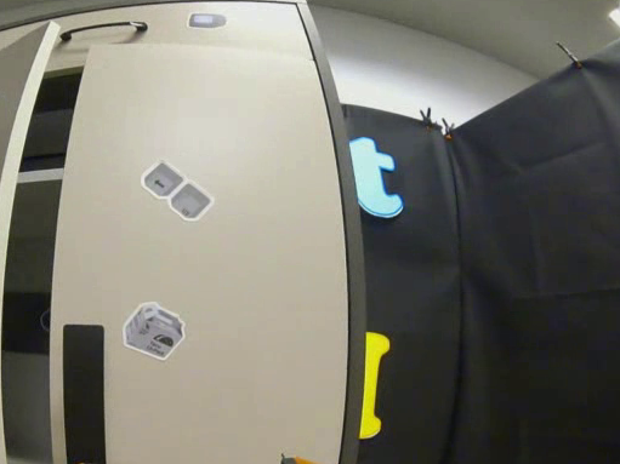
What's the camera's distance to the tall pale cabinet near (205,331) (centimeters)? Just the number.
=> 28.6
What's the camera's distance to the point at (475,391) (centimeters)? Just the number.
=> 98.2
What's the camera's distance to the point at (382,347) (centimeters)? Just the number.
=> 99.9
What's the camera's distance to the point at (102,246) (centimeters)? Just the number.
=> 28.5
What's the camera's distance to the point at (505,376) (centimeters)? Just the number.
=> 91.7
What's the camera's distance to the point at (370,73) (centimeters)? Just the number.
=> 146.6
